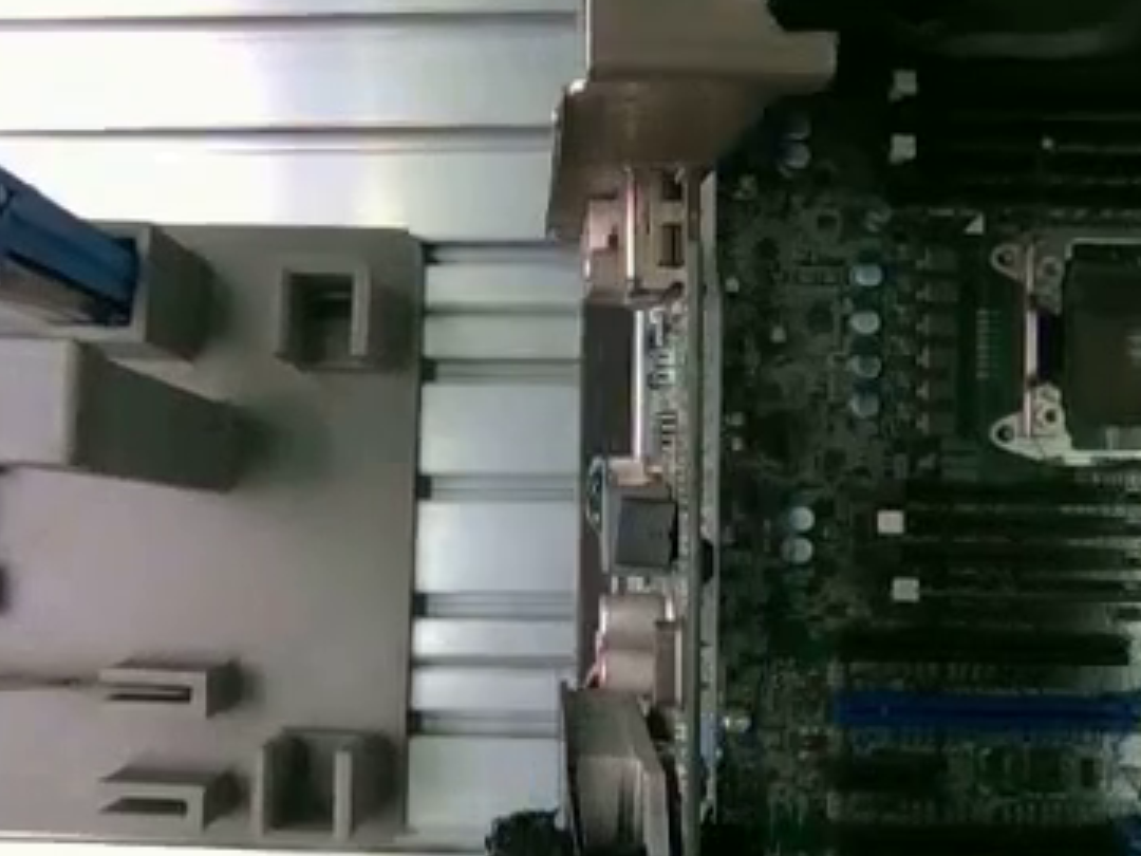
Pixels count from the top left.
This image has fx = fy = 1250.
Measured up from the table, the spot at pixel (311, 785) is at 0.9 inches.
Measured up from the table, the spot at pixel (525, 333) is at 0.0 inches.
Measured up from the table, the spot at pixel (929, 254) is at 0.7 inches.
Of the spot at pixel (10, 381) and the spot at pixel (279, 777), the spot at pixel (279, 777) is lower.
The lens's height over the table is 16.2 inches.
